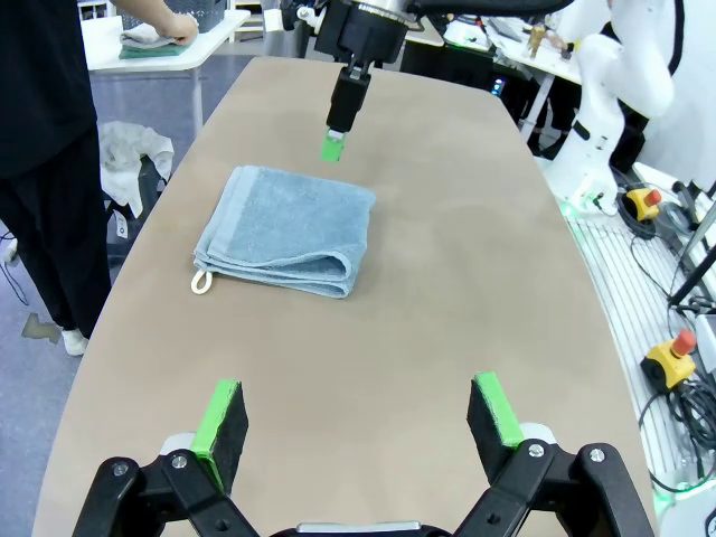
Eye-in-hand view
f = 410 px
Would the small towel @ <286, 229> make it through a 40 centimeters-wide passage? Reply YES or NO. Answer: YES.
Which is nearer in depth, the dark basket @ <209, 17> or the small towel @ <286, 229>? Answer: It's the small towel.
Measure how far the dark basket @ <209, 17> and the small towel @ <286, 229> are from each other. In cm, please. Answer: About 88 centimeters apart.
